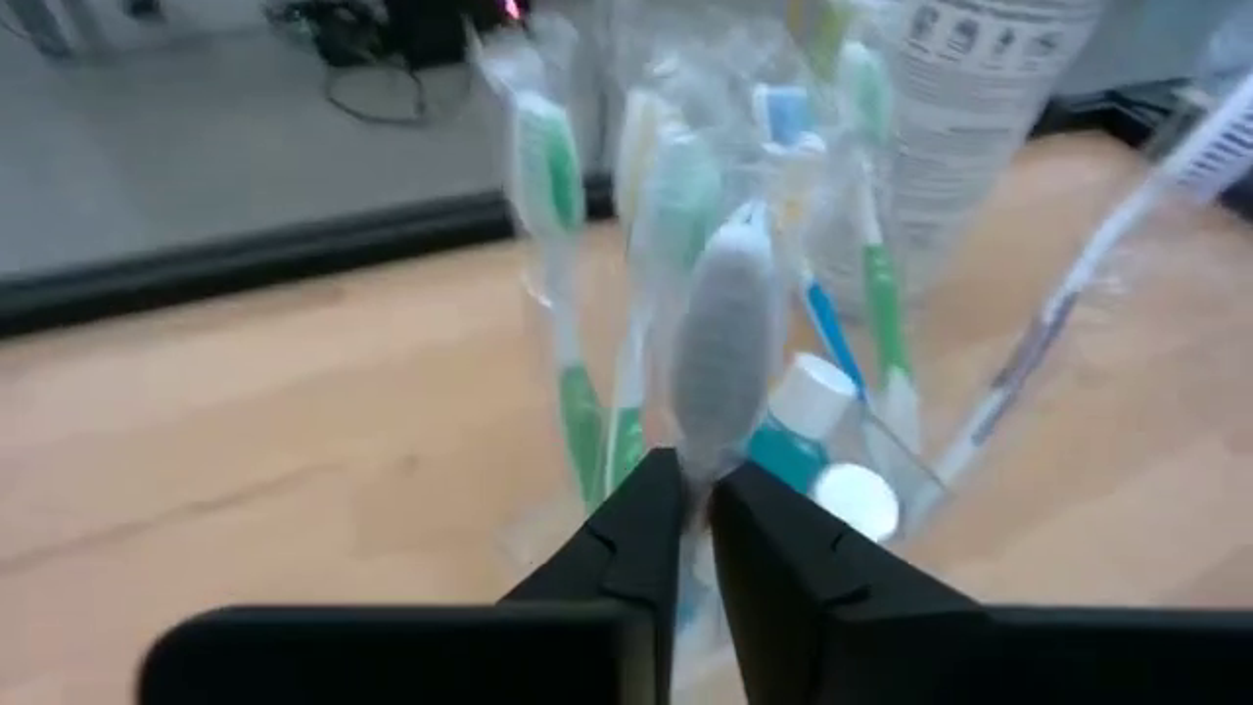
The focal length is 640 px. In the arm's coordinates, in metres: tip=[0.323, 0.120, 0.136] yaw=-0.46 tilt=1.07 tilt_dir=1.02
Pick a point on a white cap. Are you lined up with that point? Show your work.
White cap: pixel (811, 398)
Going straight down, the gripper lands at: (592, 689)
Offset right in the image ~ 0.056 m
Offset up in the image ~ 0.065 m
Image right, in the arm's axes = (cos(yaw), sin(yaw)) = (cos(-0.46), sin(-0.46)) = (0.896, -0.444)
Image up, in the arm's axes = (-sin(yaw), cos(yaw)) = (0.444, 0.896)
Move = offset right * image right + offset up * image up = 0.056 * (0.896, -0.444) + 0.065 * (0.444, 0.896) = (0.079, 0.033) m
Goal = tip + move = (0.323, 0.120) + (0.079, 0.033) = (0.402, 0.153) m
Length of the move = sqrt(0.079**2 + 0.033**2) = 0.086 m
Lined up (within 0.02 m)? 0.086 >= 0.02, so no
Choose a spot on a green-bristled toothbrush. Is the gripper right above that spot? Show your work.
Green-bristled toothbrush: pixel (897, 404)
Going straight down, the gripper lands at: (592, 689)
Offset right in the image ~ 0.107 m
Offset up in the image ~ 0.089 m
Image right, in the arm's axes = (cos(yaw), sin(yaw)) = (cos(-0.46), sin(-0.46)) = (0.896, -0.444)
Image up, in the arm's axes = (-sin(yaw), cos(yaw)) = (0.444, 0.896)
Move = offset right * image right + offset up * image up = 0.107 * (0.896, -0.444) + 0.089 * (0.444, 0.896) = (0.135, 0.032) m
Goal = tip + move = (0.323, 0.120) + (0.135, 0.032) = (0.458, 0.152) m
Length of the move = sqrt(0.135**2 + 0.032**2) = 0.139 m
Lined up (within 0.02 m)? 0.139 >= 0.02, so no
